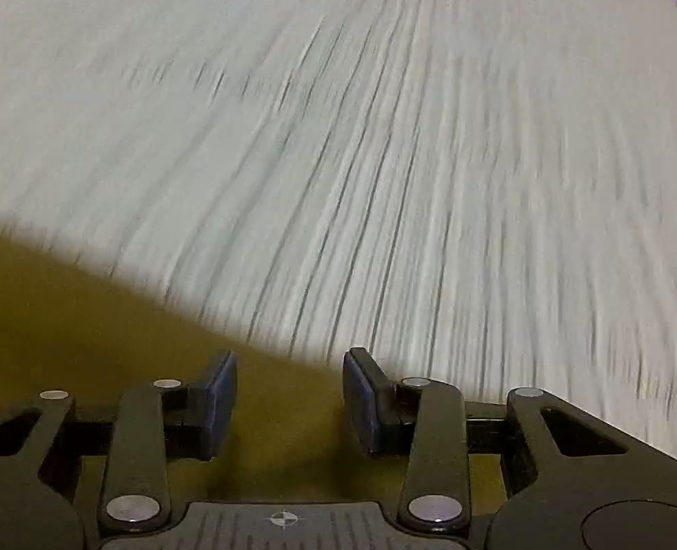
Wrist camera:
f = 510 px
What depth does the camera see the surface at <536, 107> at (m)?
About 0.377m from the camera.

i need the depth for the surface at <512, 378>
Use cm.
Maybe 21.1cm.

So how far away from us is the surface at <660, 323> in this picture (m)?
About 0.241m.

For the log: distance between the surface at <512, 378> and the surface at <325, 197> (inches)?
Close to 5.3in.

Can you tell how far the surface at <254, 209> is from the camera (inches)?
Approximately 10.2in.

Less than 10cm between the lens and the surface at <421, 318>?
no

